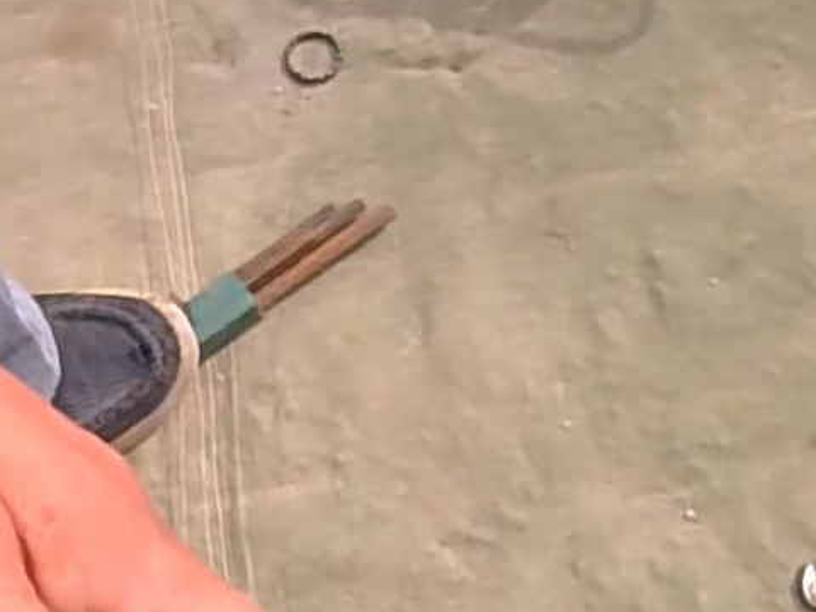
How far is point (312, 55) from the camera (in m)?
0.726
